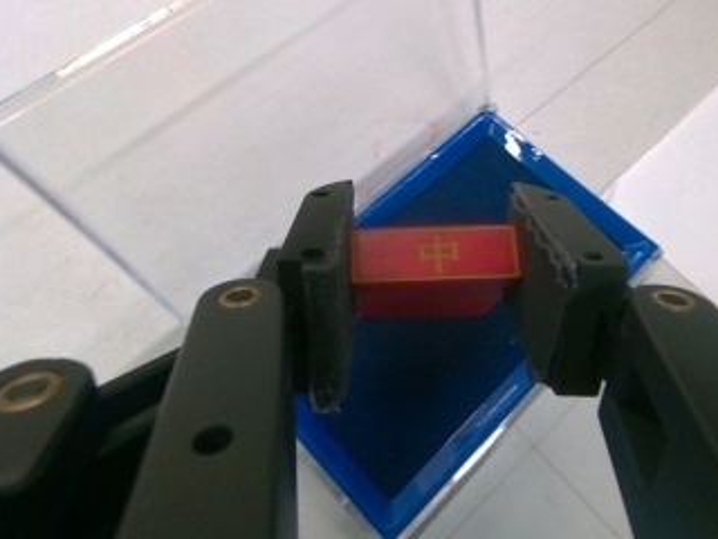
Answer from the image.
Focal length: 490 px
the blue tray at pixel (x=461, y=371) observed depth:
15 centimeters
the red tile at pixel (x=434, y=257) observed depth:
10 centimeters
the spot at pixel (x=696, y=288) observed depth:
17 centimeters
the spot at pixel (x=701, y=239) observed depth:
18 centimeters
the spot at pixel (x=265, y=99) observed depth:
21 centimeters
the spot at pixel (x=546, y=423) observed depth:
16 centimeters
